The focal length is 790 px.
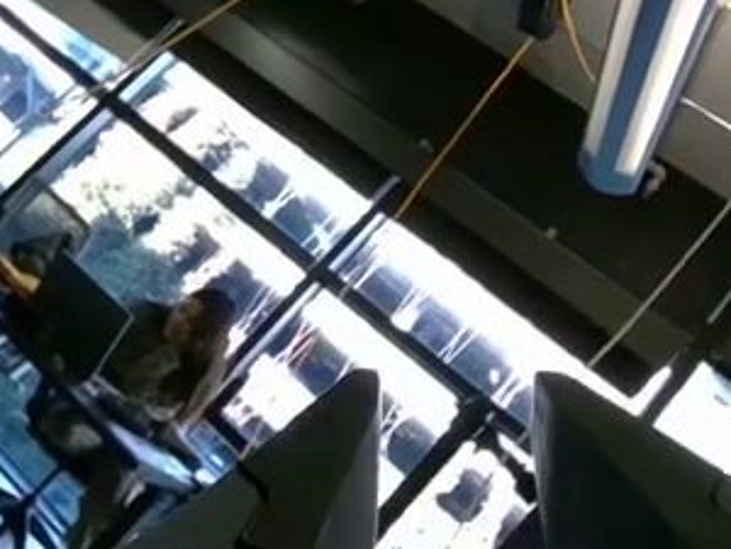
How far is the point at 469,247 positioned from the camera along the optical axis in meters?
3.59

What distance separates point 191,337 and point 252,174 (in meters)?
1.18

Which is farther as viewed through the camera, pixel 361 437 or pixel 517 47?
pixel 517 47

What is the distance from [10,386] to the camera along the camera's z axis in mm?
3450

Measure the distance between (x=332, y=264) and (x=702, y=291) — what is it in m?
1.62

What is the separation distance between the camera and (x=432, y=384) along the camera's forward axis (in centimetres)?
339.6

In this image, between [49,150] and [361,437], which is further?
[49,150]

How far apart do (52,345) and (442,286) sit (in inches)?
68.52

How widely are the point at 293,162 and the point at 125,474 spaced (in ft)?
6.38

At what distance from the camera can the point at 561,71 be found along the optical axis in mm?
3564

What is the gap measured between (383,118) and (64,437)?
6.616 feet

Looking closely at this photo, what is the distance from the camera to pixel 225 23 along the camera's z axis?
153.77 inches

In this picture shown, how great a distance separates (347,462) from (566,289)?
344.0 centimetres

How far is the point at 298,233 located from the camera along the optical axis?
3.64 meters

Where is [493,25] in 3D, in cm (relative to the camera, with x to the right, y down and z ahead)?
(59.0, -114.5, 360.7)

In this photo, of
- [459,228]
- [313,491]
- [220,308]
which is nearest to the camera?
[313,491]

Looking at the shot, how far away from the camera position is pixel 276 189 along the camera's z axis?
3715mm

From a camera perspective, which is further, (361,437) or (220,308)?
(220,308)

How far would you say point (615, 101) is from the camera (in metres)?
2.25

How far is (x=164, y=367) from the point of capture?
265.2cm

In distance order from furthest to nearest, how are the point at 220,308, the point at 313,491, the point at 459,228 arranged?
the point at 459,228 > the point at 220,308 > the point at 313,491

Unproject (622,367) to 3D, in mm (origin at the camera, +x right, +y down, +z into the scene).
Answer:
(1098, 394, 3348)

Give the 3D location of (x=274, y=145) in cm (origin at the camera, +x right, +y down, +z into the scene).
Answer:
(-43.5, -61.9, 378.2)
